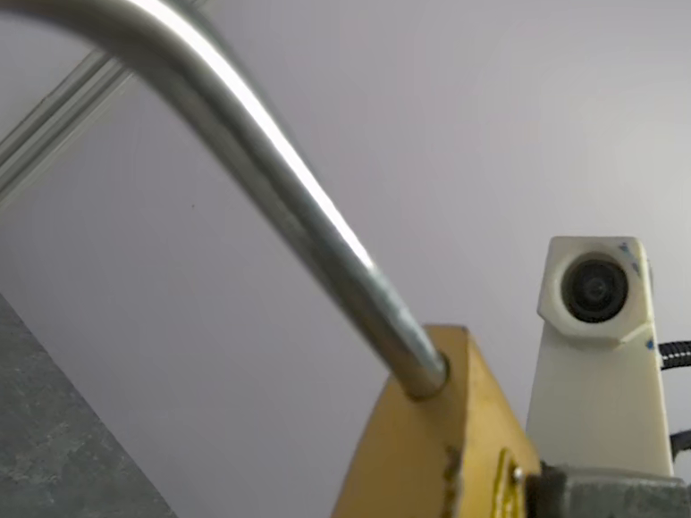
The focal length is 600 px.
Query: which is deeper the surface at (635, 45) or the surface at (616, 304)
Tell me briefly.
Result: That would be the surface at (635, 45).
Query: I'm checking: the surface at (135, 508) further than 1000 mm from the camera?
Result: No
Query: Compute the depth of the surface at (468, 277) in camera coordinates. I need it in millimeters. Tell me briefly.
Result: About 670 mm from the camera.
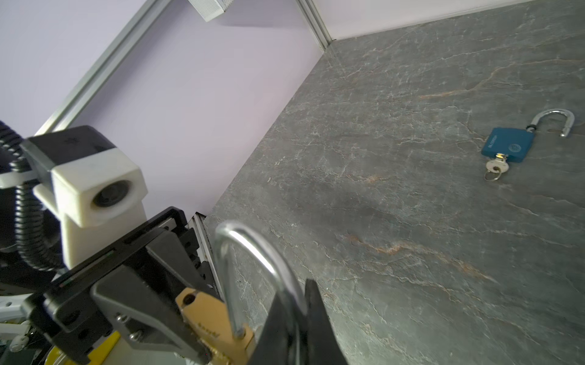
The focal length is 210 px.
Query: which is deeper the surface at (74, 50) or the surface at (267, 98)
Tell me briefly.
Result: That would be the surface at (267, 98).
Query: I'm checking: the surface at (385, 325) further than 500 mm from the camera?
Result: No
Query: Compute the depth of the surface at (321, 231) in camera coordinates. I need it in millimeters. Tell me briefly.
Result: About 363 mm from the camera.
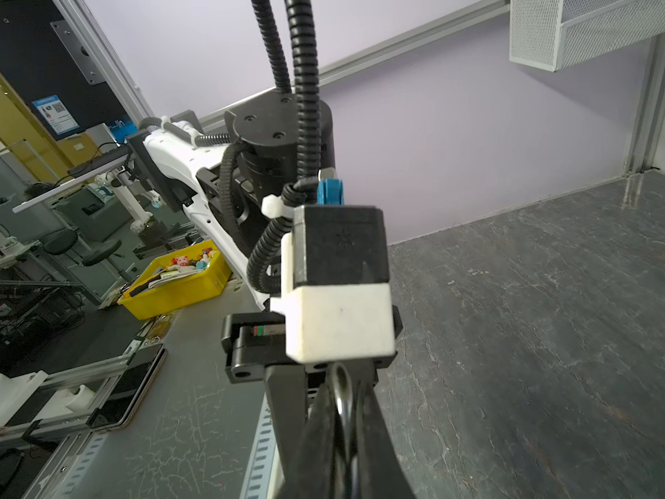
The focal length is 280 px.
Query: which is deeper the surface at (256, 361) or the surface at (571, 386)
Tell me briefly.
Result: That would be the surface at (571, 386).
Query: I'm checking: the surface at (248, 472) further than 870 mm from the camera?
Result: No
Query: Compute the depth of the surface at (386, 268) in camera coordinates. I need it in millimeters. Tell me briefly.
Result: About 90 mm from the camera.
